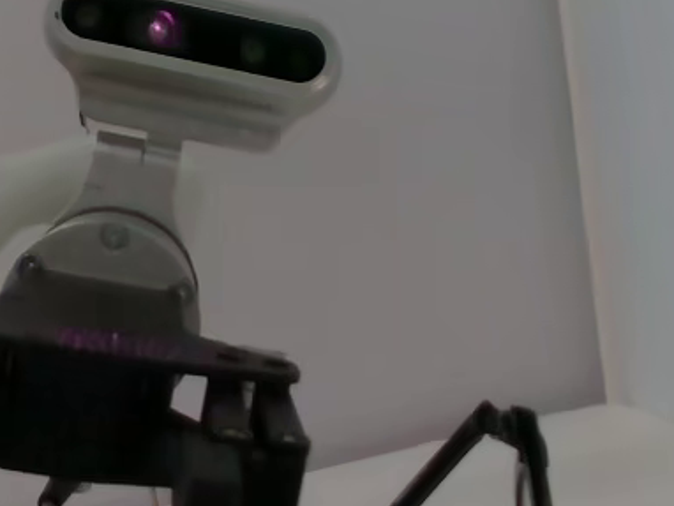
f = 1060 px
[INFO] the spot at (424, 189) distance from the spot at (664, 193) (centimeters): 17.6
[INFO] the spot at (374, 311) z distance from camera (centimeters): 84.0
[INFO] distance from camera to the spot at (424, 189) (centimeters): 84.8
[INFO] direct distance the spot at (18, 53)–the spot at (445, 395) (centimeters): 42.4
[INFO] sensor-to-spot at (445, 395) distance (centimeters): 87.2
